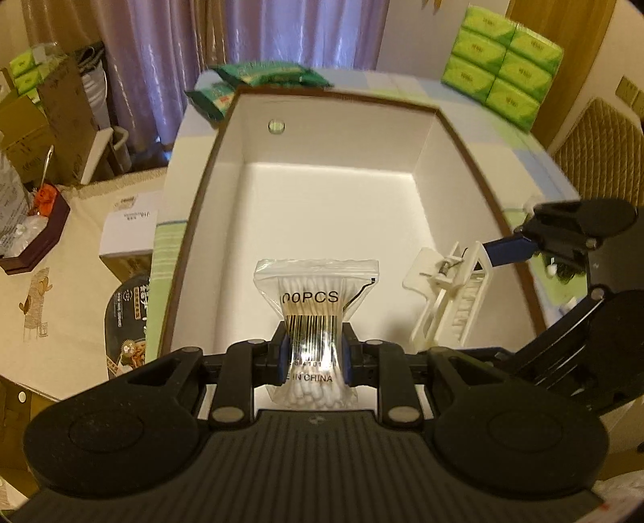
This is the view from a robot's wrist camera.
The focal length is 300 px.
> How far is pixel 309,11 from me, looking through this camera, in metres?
1.045 metres
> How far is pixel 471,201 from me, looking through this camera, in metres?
0.261 metres
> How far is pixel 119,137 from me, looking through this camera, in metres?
1.201 metres
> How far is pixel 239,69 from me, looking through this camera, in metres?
0.473 metres
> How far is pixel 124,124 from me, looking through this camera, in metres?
1.257 metres
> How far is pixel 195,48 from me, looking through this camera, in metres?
1.079 metres
